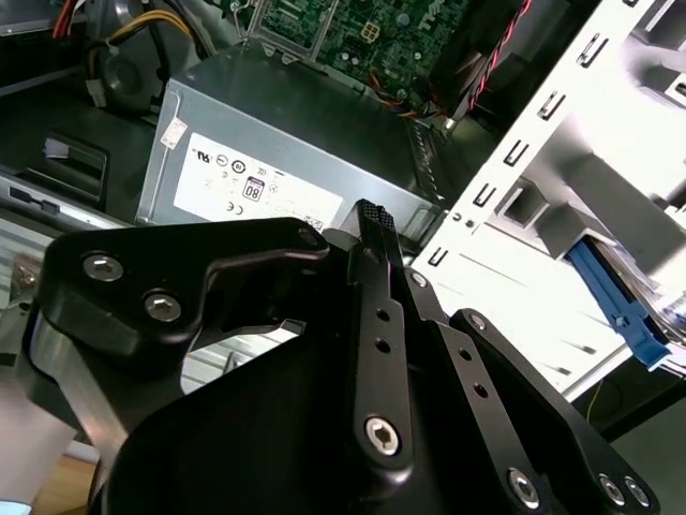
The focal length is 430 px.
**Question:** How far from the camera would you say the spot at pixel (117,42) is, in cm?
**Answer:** About 25.9 cm.

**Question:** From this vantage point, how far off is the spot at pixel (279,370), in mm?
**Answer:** About 78 mm.

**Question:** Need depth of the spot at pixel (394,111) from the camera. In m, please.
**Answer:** About 0.314 m.

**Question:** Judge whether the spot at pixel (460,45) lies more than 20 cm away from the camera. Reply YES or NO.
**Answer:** YES.

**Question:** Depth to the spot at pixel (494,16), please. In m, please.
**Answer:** About 0.191 m.

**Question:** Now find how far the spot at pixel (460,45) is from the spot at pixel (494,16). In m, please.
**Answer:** About 0.046 m.

